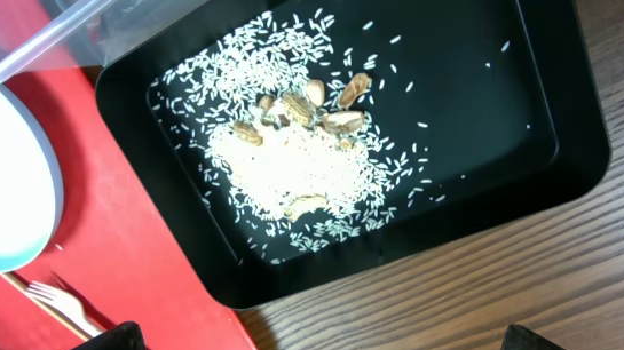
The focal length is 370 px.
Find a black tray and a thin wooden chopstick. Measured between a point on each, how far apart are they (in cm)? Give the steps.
Black tray: at (512, 169), depth ≈ 24.8 cm
Thin wooden chopstick: at (8, 276), depth ≈ 34.1 cm
Offset across the image ≈ 42.8 cm
Depth offset = 34.1 - 24.8 = 9.3 cm
Straight-line distance = √(offset across the image² + depth offset²) = √(42.8² + 9.3²) = 43.8 cm
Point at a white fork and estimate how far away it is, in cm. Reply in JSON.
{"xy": [58, 299], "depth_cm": 34.2}
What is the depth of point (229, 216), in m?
0.293
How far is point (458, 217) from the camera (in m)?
0.253
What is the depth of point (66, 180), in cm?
30.5
